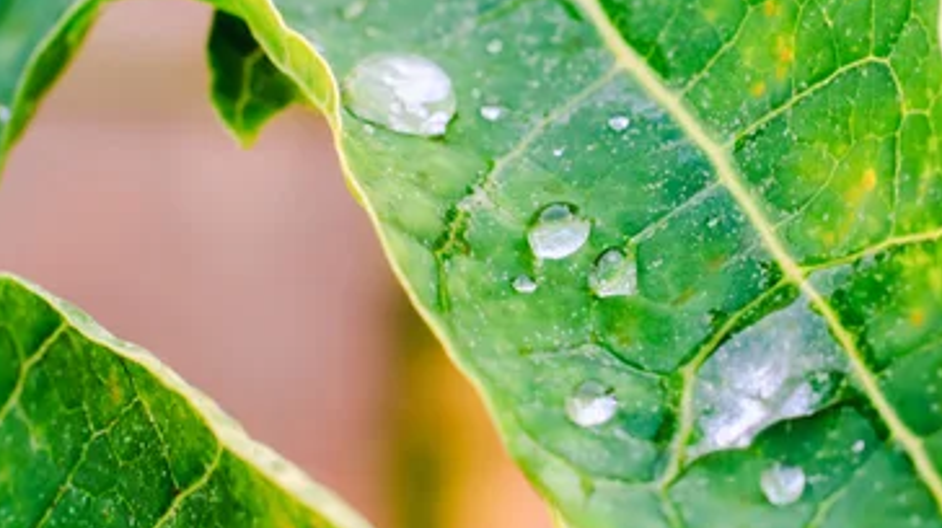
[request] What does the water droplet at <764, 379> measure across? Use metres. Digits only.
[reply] 0.007
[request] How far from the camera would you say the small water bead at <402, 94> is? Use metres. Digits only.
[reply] 0.182
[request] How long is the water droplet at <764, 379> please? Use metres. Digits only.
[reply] 0.013
